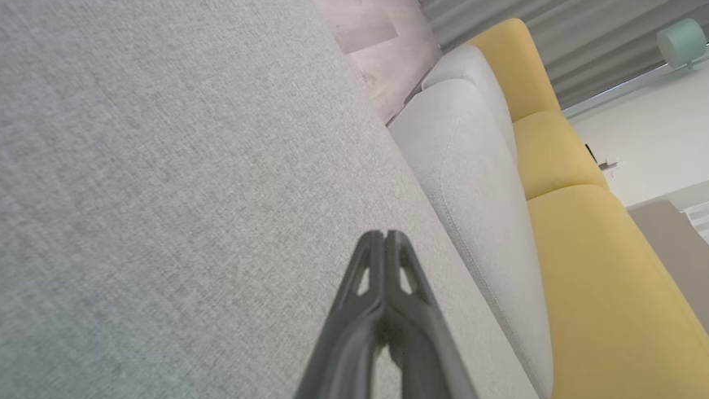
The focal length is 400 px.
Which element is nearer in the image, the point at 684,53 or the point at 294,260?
the point at 294,260

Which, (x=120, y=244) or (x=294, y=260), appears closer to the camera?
(x=120, y=244)

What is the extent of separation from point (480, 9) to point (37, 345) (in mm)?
3693

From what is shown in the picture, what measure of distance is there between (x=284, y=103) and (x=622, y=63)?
3.797 metres

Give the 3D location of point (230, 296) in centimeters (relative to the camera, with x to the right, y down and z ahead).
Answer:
(-4.8, 3.8, 15.6)

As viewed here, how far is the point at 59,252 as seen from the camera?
117mm

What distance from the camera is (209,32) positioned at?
21.0cm

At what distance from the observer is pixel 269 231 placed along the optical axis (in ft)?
0.612

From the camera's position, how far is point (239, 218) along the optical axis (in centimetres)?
17.5

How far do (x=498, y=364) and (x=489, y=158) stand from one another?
0.697 metres

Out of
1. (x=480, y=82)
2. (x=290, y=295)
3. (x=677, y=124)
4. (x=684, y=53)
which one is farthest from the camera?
(x=684, y=53)

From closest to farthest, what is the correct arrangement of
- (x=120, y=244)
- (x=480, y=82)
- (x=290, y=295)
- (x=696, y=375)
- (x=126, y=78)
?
(x=120, y=244), (x=126, y=78), (x=290, y=295), (x=696, y=375), (x=480, y=82)

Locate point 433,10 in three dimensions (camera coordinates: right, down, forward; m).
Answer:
(0.665, -1.588, 3.339)

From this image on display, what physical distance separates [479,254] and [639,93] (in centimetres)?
301.3

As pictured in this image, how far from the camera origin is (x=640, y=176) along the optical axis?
6.262ft

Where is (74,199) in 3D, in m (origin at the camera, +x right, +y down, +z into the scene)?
(-0.086, 0.000, 0.126)

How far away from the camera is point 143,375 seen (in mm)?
122

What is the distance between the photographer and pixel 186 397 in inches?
5.11

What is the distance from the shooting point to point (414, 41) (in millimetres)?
2538

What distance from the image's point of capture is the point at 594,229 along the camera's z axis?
1.266 meters

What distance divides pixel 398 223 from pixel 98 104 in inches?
8.37

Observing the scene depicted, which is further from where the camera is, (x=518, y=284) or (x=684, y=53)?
(x=684, y=53)

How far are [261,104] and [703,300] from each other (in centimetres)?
154.0
